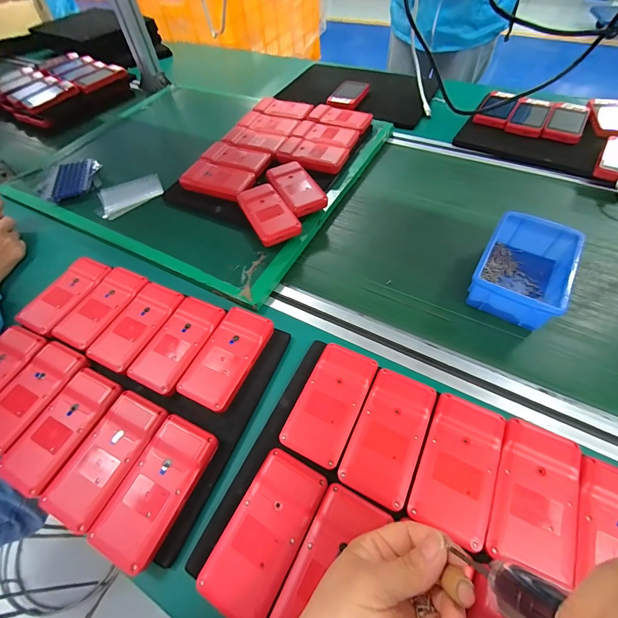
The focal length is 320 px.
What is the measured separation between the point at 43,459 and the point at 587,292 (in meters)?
0.683

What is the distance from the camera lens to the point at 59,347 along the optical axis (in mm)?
393

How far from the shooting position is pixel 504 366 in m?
0.384

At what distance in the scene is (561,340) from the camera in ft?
1.266

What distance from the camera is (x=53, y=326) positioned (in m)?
0.413

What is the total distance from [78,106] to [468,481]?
112.4cm

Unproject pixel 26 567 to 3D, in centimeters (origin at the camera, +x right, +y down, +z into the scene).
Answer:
(-82.4, 75.6, 92.5)

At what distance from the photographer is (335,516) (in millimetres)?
273

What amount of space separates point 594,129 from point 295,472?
0.813 metres

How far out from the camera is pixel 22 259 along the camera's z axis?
1.678ft

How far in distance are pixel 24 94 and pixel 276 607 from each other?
1.158 m

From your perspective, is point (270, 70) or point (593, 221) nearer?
point (593, 221)

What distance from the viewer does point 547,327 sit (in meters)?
0.397

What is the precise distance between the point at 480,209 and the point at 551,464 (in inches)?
16.67

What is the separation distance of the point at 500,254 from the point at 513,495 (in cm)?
31.5

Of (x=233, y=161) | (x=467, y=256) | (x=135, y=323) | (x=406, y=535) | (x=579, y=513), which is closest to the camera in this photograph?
(x=406, y=535)

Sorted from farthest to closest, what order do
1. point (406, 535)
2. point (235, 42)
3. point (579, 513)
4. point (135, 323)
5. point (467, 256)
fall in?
point (235, 42) → point (467, 256) → point (135, 323) → point (579, 513) → point (406, 535)

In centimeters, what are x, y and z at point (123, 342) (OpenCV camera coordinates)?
(-22.7, 4.1, 38.8)

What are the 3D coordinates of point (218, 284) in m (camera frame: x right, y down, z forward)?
(-0.125, -0.034, 0.437)

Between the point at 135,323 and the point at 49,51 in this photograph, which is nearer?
the point at 135,323

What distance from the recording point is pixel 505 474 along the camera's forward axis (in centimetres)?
28.2

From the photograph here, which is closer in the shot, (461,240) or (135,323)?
(135,323)

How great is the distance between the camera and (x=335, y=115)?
25.16 inches
